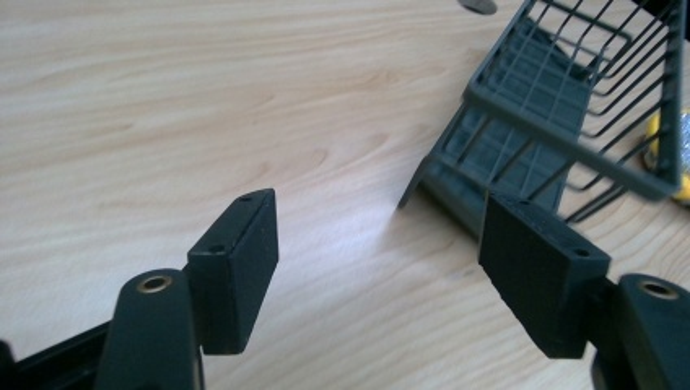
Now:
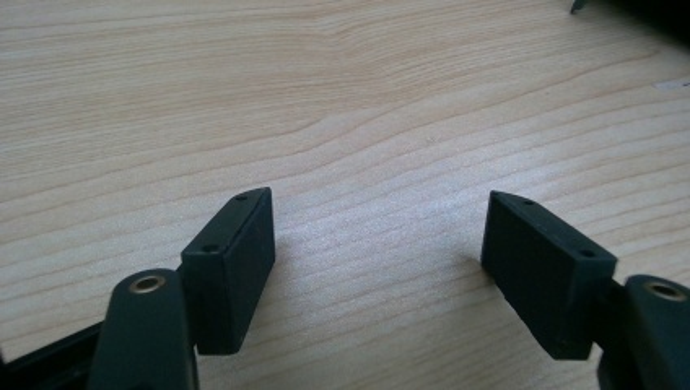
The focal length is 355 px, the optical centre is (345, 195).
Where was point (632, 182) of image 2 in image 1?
[426, 364]
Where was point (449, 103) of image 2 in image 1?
[303, 308]
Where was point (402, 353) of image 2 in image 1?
out of view
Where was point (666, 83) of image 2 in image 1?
[456, 270]
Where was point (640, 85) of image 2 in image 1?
[439, 274]
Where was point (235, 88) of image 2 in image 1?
hidden
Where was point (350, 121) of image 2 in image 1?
hidden
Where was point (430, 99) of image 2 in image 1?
[289, 307]
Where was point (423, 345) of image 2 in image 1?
out of view
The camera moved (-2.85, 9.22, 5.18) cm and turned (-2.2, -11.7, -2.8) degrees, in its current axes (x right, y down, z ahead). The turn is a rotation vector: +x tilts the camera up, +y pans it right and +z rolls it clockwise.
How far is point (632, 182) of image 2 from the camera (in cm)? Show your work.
In image 1: (426, 364)
Lens distortion: small
Corrected for the turn = (426, 364) rotated by (2.2, 11.7, 2.8) degrees = (496, 364)
Disparity in y = 364 - 182 = 182 px
Pixels from centre = 364 - 195 = 169 px
Depth = (focal length * move down - pixels from centre * move ahead) / disparity = (355 * 9.22 - 169 * 5.18) / 182 = (3273.1 - 875.42) / 182 = 2397.68 / 182 = 13.2 cm
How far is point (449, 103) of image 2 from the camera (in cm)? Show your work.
In image 1: (303, 308)
Lens distortion: small
Corrected for the turn = (303, 308) rotated by (2.2, 11.7, 2.8) degrees = (371, 292)
Disparity in y = 292 - 103 = 189 px
Pixels from centre = 292 - 195 = 97 px
Depth = (focal length * move down - pixels from centre * move ahead) / disparity = (355 * 9.22 - 97 * 5.18) / 189 = (3273.1 - 502.46) / 189 = 2770.64 / 189 = 14.7 cm
